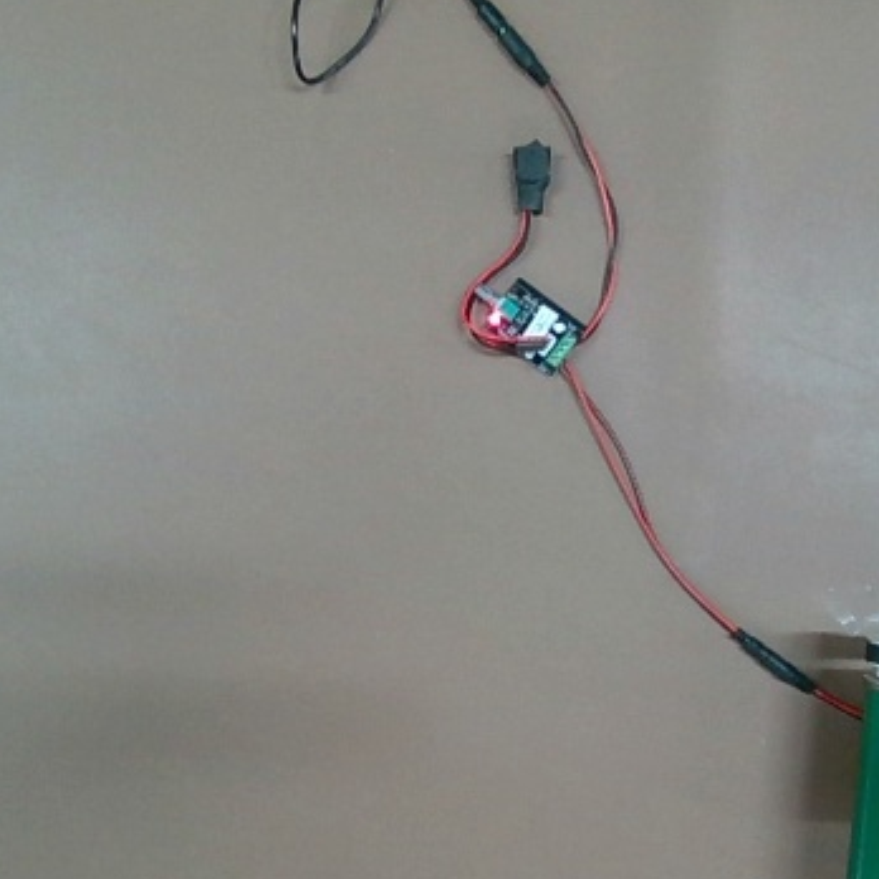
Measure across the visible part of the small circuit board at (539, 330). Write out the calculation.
Actual size ≈ 4.9 cm
Edge pixels: (500, 301), (569, 353)
Size in the image = √((569 - 500)² + (353 - 301)²) = 86 px
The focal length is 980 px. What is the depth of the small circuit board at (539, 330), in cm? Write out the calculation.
Depth = focal length × actual size / size in the image = 980 × 4.9 / 86 = 55.8 cm
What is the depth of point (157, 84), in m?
0.56
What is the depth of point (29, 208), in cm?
56.1
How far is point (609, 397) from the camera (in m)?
0.58
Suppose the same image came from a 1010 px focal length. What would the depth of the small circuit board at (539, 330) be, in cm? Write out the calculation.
Depth = focal length × actual size / size in the image = 1010 × 4.9 / 86 = 57.5 cm
